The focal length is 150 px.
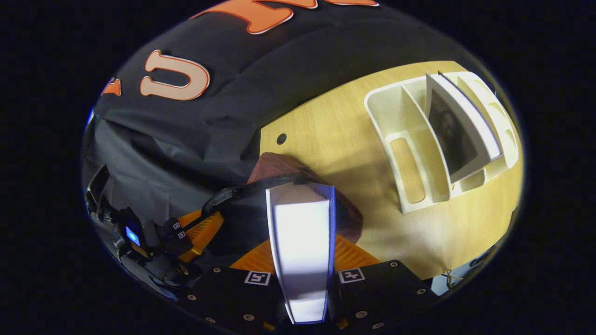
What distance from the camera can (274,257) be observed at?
0.07m

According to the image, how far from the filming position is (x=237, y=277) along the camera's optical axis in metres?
0.06

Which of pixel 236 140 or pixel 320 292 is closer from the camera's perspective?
pixel 320 292

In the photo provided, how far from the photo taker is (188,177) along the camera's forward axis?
0.51m

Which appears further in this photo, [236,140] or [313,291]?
[236,140]

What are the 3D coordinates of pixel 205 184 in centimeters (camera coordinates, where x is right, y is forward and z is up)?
(-39.0, 58.5, -0.8)

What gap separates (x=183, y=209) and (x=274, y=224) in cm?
74.7

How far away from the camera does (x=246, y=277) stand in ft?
0.21

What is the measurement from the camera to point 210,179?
60.7 centimetres

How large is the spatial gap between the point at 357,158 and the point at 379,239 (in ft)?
0.81

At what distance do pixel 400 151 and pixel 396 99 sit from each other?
15.4 centimetres

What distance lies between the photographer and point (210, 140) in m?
0.54

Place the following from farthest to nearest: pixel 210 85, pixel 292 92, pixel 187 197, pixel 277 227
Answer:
pixel 187 197
pixel 292 92
pixel 210 85
pixel 277 227

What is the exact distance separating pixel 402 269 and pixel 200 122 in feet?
2.23

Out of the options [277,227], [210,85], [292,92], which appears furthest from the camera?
[292,92]

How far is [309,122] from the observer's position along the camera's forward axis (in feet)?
1.59

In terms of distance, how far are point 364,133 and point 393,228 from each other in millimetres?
288

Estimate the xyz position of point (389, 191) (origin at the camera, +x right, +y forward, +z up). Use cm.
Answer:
(22.8, 31.9, -2.5)

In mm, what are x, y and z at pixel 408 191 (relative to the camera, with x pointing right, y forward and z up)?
(265, 288, -26)

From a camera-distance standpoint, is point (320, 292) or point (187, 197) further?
point (187, 197)

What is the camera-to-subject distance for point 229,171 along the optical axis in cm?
64.1

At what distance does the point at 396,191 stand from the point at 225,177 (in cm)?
66.1

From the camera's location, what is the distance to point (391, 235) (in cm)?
29.9
